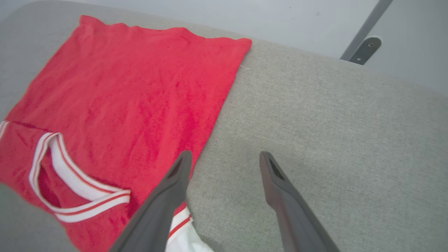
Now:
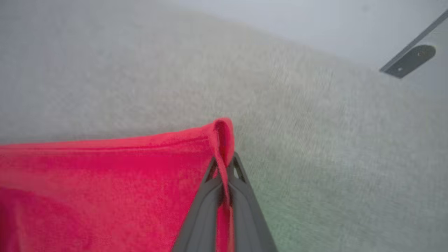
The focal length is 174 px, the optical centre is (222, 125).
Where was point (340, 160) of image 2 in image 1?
[311, 106]
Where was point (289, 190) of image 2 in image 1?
[276, 124]
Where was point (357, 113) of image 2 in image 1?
[326, 77]
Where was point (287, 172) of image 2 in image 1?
[274, 113]
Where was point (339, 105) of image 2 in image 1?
[312, 72]
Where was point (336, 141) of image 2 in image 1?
[309, 95]
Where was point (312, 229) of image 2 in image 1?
[291, 146]
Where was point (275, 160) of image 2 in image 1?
[266, 107]
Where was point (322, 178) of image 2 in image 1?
[299, 117]
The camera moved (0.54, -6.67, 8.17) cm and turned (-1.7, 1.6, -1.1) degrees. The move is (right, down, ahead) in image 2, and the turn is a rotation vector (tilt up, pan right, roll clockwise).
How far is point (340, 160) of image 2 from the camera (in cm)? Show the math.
In image 1: (311, 106)
Lens distortion: small
With the camera's turn undone = (311, 106) rotated by (1.7, -1.6, 1.1) degrees = (306, 103)
Shift in y = 103 − 160 = -57 px
Pixels from centre = 103 − 125 = -22 px
Depth = (focal length × move down − pixels from centre × move ahead) ÷ shift = (174 × (-6.67) − (-22) × 8.17) ÷ (-57) = (-1160.58 − (-179.74)) ÷ (-57) = -980.84 ÷ (-57) = 17.2 cm
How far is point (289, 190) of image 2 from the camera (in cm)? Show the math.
In image 1: (276, 124)
Lens distortion: small
With the camera's turn undone = (276, 124) rotated by (1.7, -1.6, 1.1) degrees = (271, 120)
Shift in y = 120 − 190 = -70 px
Pixels from centre = 120 − 125 = -5 px
Depth = (focal length × move down − pixels from centre × move ahead) ÷ shift = (174 × (-6.67) − (-5) × 8.17) ÷ (-70) = (-1160.58 − (-40.85)) ÷ (-70) = -1119.73 ÷ (-70) = 16.0 cm
